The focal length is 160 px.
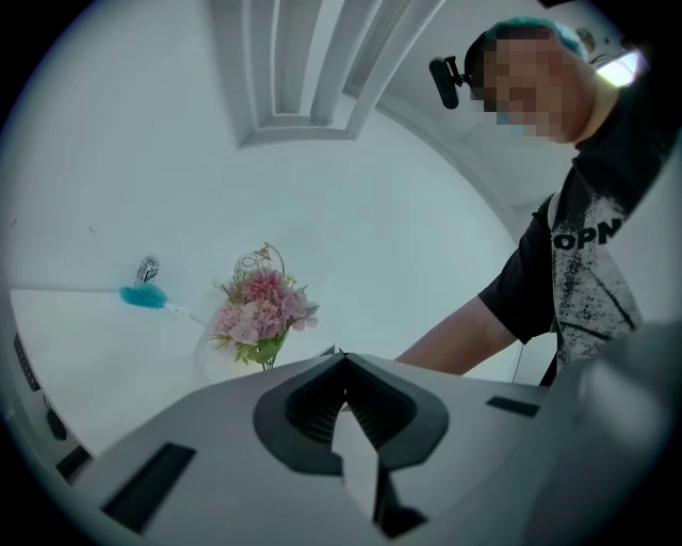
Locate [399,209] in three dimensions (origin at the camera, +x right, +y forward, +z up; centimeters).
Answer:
(32.9, 86.5, 36.6)

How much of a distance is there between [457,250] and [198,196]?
1.555 metres

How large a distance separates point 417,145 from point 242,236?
1.388 m

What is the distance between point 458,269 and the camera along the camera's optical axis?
963 millimetres

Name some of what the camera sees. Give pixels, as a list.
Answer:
- flowers (261, 309)

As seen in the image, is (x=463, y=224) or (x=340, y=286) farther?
(x=463, y=224)

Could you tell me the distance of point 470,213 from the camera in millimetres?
1090

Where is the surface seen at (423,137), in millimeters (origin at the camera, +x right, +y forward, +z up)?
(863, 1294, 1441)

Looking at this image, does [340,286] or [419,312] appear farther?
[419,312]

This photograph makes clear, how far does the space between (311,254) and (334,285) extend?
0.171 meters

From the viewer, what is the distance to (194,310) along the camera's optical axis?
0.543 m

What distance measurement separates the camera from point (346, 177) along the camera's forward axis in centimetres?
79.4

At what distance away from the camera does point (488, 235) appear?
45.40 inches

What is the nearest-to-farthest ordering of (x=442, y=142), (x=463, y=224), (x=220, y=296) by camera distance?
(x=220, y=296)
(x=463, y=224)
(x=442, y=142)

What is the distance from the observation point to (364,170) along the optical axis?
2.733 feet

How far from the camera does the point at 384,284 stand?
0.788m

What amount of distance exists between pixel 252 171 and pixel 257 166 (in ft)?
0.118

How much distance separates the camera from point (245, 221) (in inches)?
25.07
